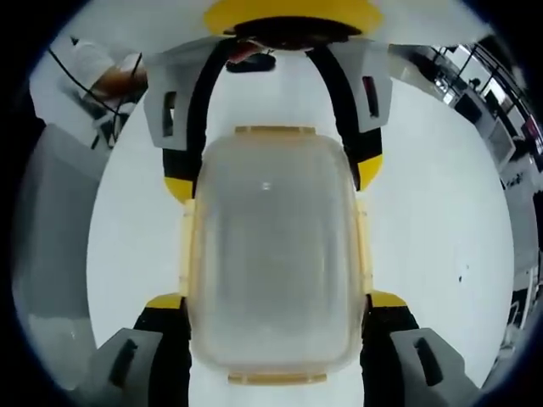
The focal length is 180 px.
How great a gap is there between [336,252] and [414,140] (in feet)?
0.885

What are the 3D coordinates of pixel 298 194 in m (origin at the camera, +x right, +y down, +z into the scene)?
(0.021, -0.012, 0.155)

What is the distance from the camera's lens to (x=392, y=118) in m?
0.245

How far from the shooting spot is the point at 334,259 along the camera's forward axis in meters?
0.137

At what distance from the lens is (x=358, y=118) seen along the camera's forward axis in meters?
0.073

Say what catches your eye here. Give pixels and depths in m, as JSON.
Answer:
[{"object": "container", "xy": [274, 255], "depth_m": 0.141}]

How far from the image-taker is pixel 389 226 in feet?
0.585

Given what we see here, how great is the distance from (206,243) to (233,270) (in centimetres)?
3.1

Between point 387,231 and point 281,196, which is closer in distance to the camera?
point 281,196

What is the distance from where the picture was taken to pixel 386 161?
0.209 meters

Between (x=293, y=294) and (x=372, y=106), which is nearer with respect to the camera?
(x=372, y=106)

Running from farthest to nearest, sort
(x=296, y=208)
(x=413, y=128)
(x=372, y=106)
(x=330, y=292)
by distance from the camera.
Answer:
1. (x=413, y=128)
2. (x=296, y=208)
3. (x=330, y=292)
4. (x=372, y=106)

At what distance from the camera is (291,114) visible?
231 mm

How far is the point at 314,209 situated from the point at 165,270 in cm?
16.3

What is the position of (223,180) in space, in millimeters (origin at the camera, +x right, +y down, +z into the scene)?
(-43, -24, 151)

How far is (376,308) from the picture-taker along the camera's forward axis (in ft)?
0.245

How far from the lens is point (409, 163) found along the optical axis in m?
0.211

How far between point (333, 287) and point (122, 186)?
0.945 feet
